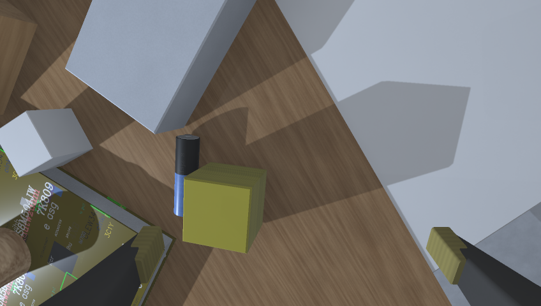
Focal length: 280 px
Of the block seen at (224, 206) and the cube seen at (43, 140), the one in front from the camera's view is the block.
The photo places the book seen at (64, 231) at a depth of eight inches.
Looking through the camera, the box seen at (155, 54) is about six inches away.
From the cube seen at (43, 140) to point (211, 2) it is five inches.
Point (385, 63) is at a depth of six inches.
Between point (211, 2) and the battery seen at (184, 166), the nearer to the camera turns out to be point (211, 2).
